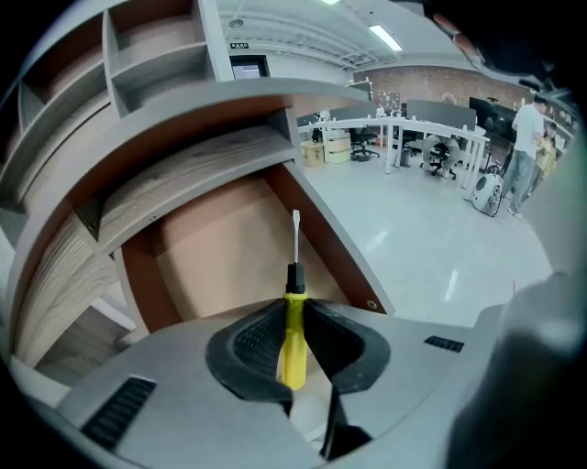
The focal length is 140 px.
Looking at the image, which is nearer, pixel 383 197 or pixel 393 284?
pixel 393 284

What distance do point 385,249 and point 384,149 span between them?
406.5 centimetres

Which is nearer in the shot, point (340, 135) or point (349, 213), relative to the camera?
point (349, 213)

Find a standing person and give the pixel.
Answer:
(525, 151)

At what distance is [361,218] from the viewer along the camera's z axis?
114.9cm

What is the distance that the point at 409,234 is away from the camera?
89.4cm

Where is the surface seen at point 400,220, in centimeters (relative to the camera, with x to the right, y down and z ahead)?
(92.8, -10.5, 102.5)

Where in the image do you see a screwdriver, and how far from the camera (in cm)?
(293,332), 9.5 cm

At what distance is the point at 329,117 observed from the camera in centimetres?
203.3

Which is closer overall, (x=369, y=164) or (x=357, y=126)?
(x=357, y=126)

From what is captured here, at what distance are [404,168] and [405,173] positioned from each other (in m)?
0.354

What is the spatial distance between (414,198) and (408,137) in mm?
2975

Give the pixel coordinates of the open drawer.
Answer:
(221, 252)

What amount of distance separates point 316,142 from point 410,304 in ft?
10.935

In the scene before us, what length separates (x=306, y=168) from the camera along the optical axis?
2670 mm

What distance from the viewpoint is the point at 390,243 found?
877mm

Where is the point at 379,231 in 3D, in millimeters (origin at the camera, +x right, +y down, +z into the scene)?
(674, -8, 986)

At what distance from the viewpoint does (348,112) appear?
66.49 inches

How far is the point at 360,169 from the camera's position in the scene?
6.922 feet

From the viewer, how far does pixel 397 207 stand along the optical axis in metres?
1.166
